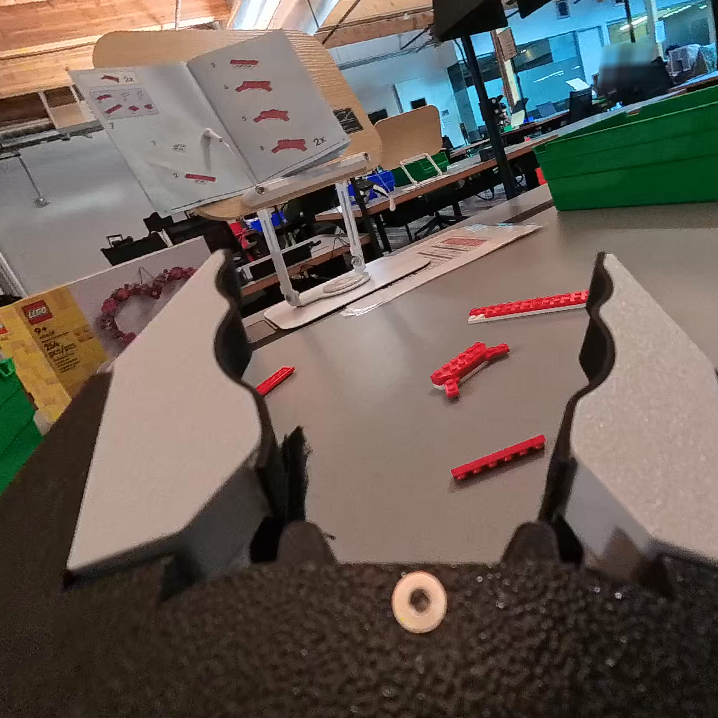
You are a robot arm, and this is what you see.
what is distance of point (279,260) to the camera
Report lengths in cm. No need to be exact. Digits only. 60
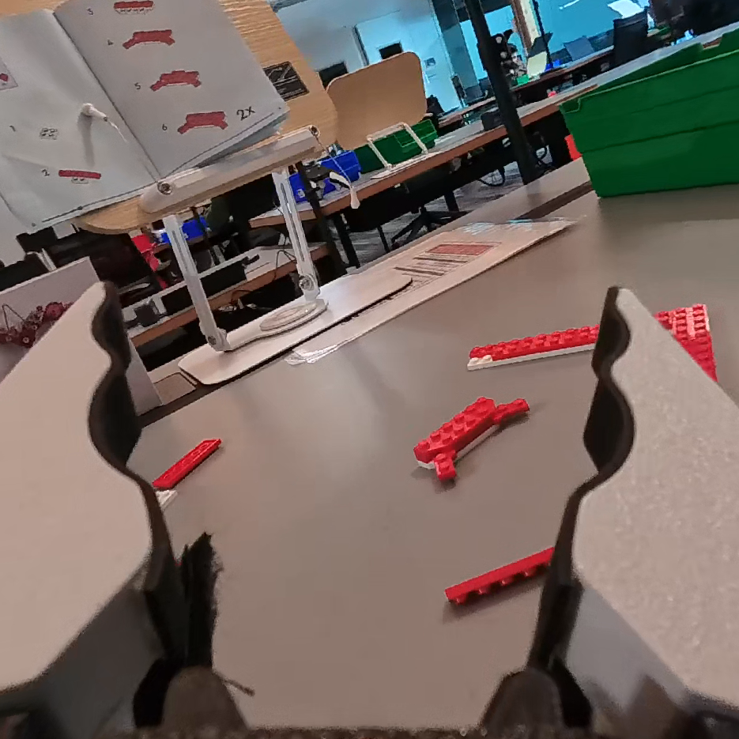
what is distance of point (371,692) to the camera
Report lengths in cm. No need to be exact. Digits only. 19
